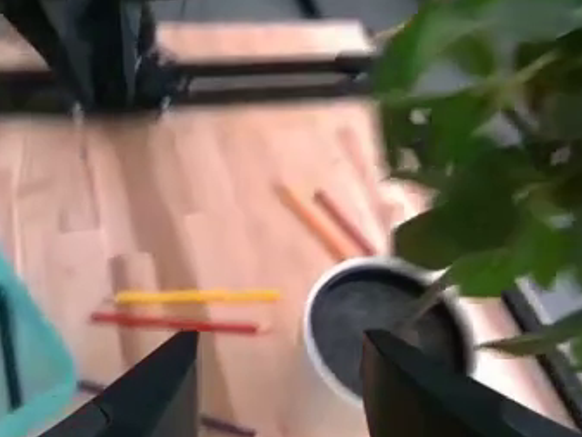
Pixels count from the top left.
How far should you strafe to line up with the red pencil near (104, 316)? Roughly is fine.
The side-to-side move that centers the gripper on the red pencil near (104, 316) is 13 cm left.
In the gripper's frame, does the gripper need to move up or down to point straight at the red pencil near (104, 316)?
To aim directly at the red pencil near (104, 316), the end effector must shift, in its own frame, down.
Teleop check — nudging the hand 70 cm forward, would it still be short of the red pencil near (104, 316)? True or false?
false
